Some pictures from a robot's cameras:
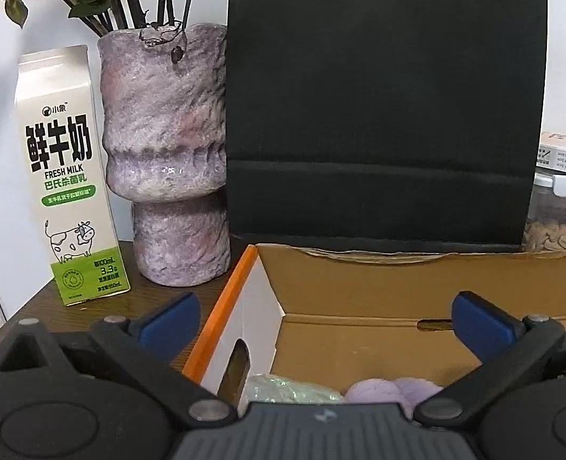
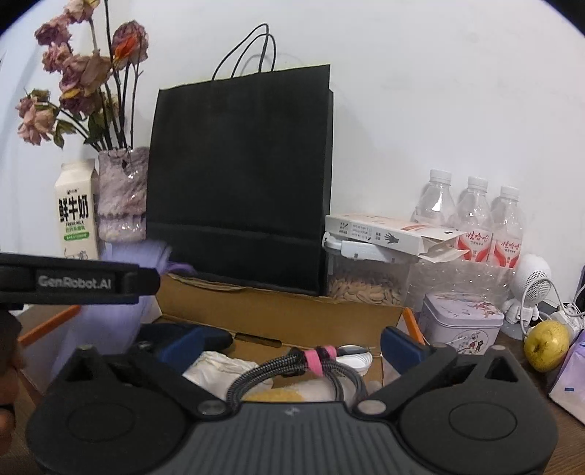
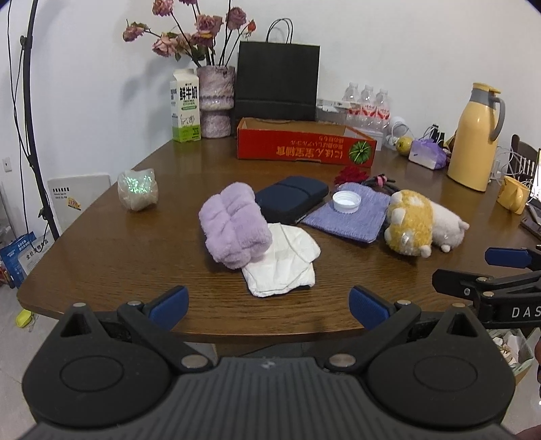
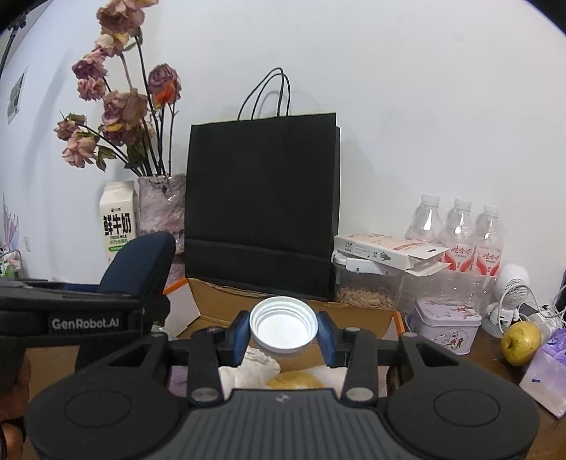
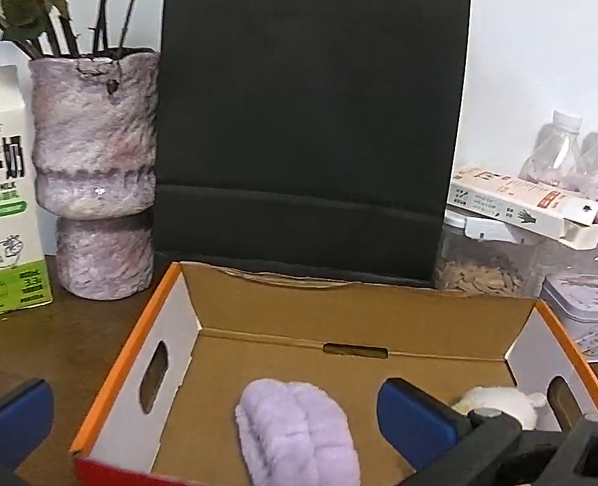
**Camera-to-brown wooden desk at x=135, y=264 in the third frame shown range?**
23.4 centimetres.

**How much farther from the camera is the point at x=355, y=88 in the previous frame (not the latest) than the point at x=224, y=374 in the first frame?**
18.0 centimetres.

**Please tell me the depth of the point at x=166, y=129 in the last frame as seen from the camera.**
41.4 centimetres.

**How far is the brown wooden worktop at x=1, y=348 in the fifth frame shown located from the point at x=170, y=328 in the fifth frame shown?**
16.4 centimetres.

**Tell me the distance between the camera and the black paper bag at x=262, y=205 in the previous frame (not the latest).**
38.2 centimetres.

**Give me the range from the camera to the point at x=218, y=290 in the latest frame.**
42.7 centimetres.

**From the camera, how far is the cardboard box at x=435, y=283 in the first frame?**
29.0 centimetres.

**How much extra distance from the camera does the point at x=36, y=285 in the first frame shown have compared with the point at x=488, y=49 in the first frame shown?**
35.0 centimetres.

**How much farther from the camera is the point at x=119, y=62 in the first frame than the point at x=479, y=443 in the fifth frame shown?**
19.6 centimetres.

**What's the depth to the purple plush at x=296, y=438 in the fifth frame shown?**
28.2 centimetres.

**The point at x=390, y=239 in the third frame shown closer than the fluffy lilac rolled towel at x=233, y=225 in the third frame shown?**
No.

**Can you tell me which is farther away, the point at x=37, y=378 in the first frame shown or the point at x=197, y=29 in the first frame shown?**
The point at x=197, y=29 in the first frame shown.

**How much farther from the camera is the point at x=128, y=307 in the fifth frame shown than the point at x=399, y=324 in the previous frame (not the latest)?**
18.6 centimetres.

